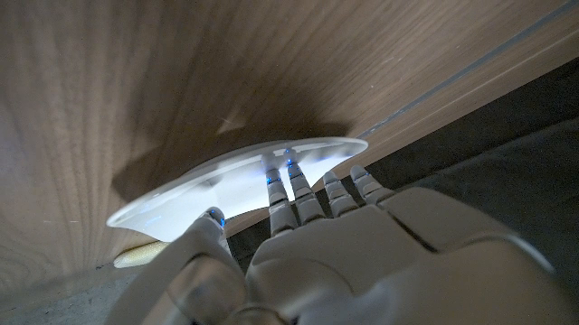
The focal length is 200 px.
the point at 260,32 distance from the point at 193,37 (inches) = 0.9
depth at the point at 260,32 (inches) = 2.9
farther object (the point at 207,116 | the point at 66,194) = point at 66,194
the point at 134,181 vs the point at 193,37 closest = point at 193,37
sensor-to-point at 330,78 distance (inches) = 4.6
camera range to the point at 326,92 (inches) = 5.0
